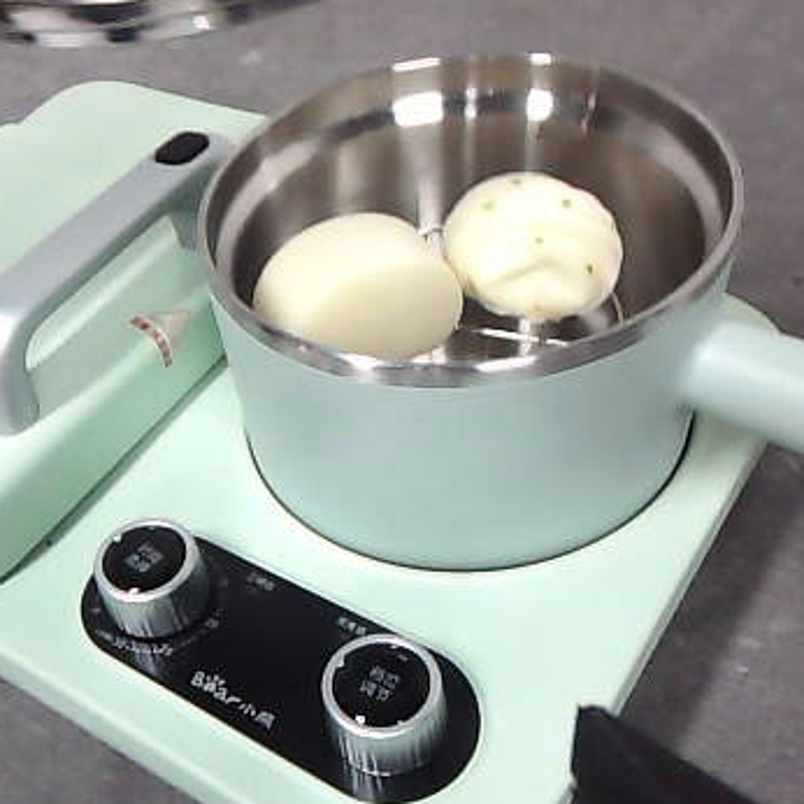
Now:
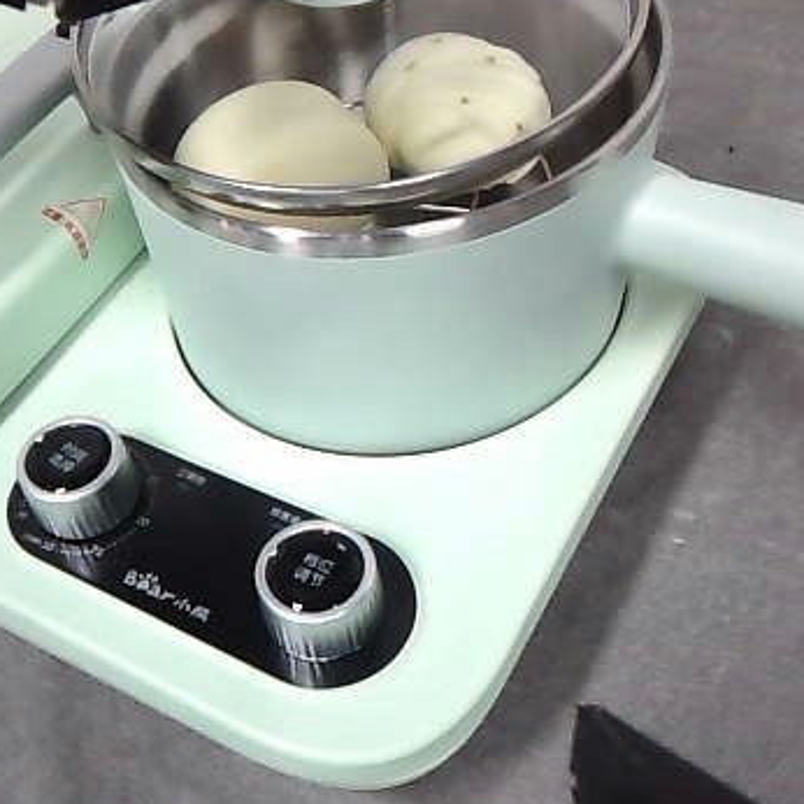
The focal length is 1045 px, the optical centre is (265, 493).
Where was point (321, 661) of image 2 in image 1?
[383, 775]
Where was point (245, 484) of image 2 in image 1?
[314, 592]
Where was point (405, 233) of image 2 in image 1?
[478, 368]
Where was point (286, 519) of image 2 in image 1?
[354, 630]
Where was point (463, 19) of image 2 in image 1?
[541, 160]
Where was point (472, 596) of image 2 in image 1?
[535, 718]
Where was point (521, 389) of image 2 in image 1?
[588, 514]
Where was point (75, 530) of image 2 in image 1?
[146, 629]
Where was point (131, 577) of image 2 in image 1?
[198, 678]
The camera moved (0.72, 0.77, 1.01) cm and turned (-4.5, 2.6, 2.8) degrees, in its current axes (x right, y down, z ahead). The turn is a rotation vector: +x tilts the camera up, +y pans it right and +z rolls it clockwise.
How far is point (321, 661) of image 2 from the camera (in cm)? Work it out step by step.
Same point in image 1: (383, 775)
Lens distortion: small
Corrected for the turn = (383, 775) rotated by (4.5, -2.6, -2.8) degrees = (345, 683)
Shift in x = 345 - 321 = 24 px
Pixels from centre = 345 - 265 = 80 px
Depth = (focal length · move right - pixels from centre · move ahead) / shift = (1045 · 0.72 - 80 · 1.01) / 24 = (752.4 - 80.8) / 24 = 671.6 / 24 = 28.0 cm
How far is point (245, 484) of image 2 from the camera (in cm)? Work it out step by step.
Same point in image 1: (314, 592)
Lens distortion: small
Corrected for the turn = (314, 592) rotated by (4.5, -2.6, -2.8) degrees = (269, 508)
Shift in x = 269 - 245 = 24 px
Pixels from centre = 269 - 265 = 4 px
Depth = (focal length · move right - pixels from centre · move ahead) / shift = (1045 · 0.72 - 4 · 1.01) / 24 = (752.4 - 4.04) / 24 = 748.36 / 24 = 31.2 cm
